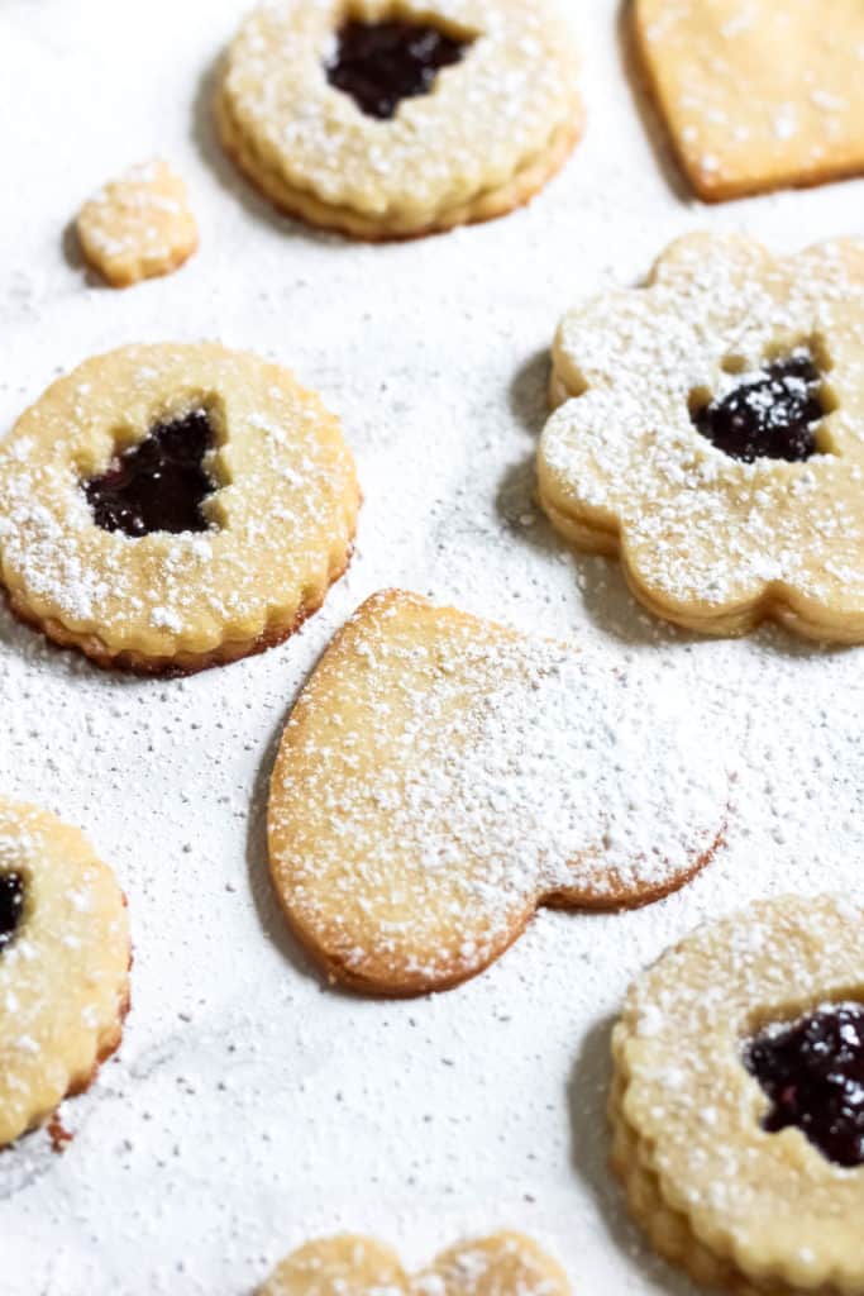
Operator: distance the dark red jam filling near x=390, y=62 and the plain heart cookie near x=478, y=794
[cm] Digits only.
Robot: 13.4
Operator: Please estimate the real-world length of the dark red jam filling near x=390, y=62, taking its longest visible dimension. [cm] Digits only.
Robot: 2.3
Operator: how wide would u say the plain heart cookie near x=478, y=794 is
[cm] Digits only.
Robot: 6.1
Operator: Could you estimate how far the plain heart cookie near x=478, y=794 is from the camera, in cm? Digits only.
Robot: 33.6
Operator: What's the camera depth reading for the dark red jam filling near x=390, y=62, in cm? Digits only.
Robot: 40.5
